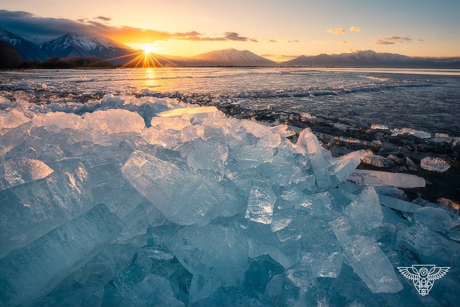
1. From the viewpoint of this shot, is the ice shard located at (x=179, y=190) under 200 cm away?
Yes
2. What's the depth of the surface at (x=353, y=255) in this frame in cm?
82.0 cm.
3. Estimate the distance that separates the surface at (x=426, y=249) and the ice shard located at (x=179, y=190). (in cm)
It comes to 86.3 cm.
